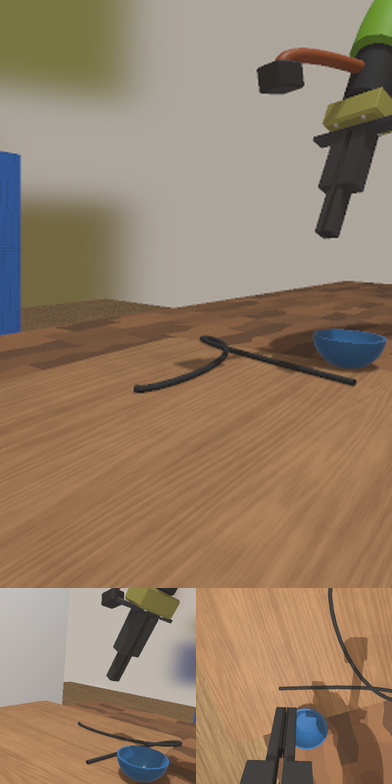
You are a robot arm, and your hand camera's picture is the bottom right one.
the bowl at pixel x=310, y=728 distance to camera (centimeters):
29.0
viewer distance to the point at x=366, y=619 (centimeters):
24.5
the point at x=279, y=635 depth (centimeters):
27.0
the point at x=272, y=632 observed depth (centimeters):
27.1
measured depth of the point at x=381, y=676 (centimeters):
25.8
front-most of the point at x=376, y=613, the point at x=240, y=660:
point at x=376, y=613
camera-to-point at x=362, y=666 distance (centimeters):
26.0
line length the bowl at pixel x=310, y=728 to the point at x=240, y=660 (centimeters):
20.0
